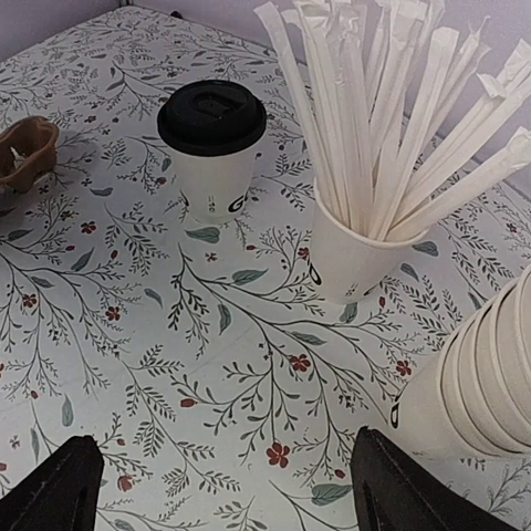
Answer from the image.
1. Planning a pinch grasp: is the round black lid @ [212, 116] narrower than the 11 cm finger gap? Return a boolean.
true
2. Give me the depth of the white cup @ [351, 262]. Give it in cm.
approx. 24.9 cm
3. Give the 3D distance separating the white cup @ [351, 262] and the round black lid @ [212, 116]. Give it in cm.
approx. 14.8 cm
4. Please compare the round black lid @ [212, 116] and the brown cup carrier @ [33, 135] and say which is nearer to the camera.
the round black lid
